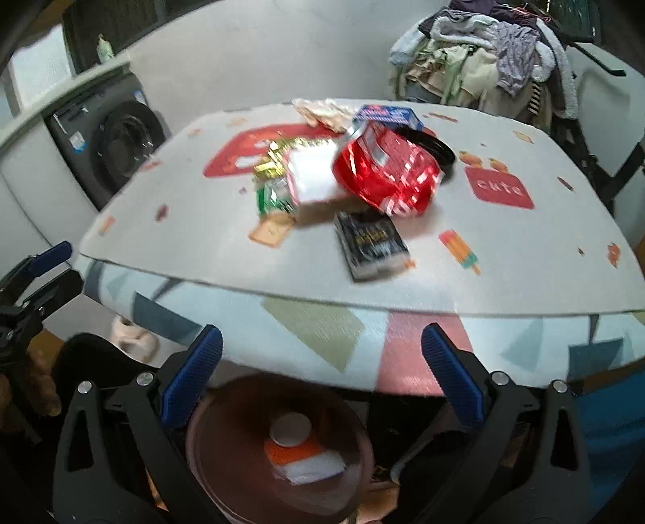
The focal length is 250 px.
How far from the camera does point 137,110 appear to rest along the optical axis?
2.565 ft

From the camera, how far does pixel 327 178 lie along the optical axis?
0.820 feet

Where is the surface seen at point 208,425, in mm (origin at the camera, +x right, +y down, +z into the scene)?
(-176, 257, 287)

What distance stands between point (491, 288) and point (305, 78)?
120.8 centimetres

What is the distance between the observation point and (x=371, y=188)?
0.211 meters

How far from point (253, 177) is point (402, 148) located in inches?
8.01

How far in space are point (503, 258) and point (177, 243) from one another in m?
0.360

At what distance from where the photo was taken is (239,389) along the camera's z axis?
324 mm

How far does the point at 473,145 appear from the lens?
32.4cm

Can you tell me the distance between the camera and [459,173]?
27.6 cm

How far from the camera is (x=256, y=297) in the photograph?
0.684 ft

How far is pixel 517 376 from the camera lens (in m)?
0.134

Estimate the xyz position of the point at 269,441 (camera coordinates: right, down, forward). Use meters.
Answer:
(-0.111, 0.382, 0.406)

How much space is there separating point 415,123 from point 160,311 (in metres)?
0.423

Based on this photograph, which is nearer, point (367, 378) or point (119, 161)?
point (367, 378)

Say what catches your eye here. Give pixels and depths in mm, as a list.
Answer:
- brown bin (278, 451): 403 mm
- dark box (371, 246): 200 mm
- red wrapper (386, 173): 217 mm
- patterned table (281, 262): 226 mm

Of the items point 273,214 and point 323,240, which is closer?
point 323,240

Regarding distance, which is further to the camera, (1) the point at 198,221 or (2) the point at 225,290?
(1) the point at 198,221
